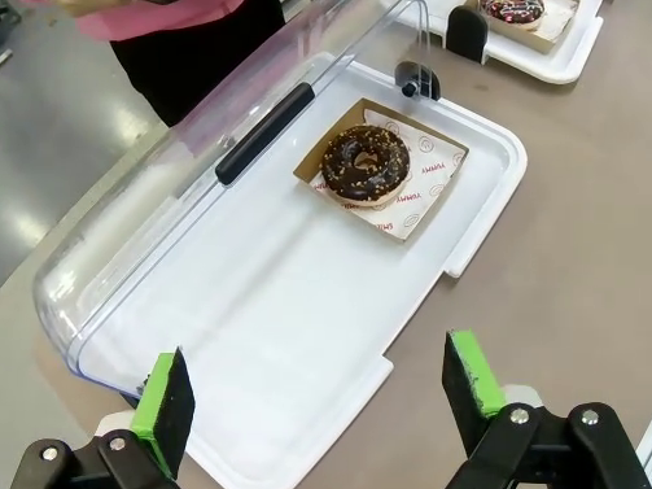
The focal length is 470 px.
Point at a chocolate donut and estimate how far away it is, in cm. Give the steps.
Pixel: (364, 164)
Opposite edges: (328, 146), (403, 184)
Size in the image = sqrt((403 - 328)^2 + (184 - 146)^2) = 84 px
True size: about 9.1 cm
Depth = focal length * true size / size in the image = 470 * 9.1 / 84 = 50.9 cm
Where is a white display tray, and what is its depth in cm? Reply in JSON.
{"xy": [284, 298], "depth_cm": 45.8}
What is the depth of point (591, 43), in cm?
52.6
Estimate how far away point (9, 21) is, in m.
2.740
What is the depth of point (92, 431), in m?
0.418
